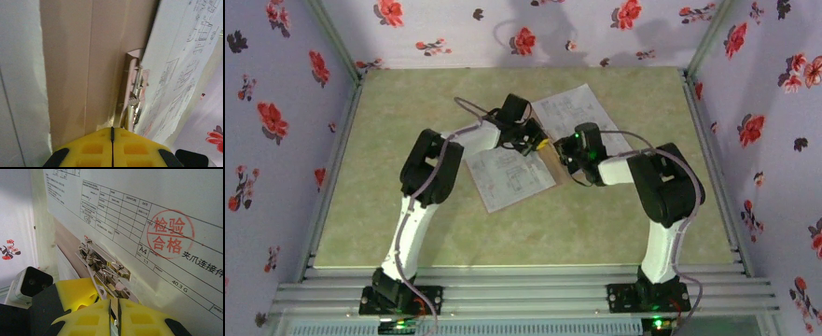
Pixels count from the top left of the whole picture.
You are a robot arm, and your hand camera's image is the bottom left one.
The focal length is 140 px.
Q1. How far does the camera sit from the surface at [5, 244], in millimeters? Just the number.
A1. 450

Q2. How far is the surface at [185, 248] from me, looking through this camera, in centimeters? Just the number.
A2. 6.1

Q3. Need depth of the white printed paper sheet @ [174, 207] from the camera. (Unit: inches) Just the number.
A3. 2.3

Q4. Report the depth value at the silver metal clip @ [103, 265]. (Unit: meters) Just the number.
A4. 0.118

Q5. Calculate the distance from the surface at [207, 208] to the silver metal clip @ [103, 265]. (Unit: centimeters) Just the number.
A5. 8.5

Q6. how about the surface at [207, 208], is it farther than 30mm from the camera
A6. yes

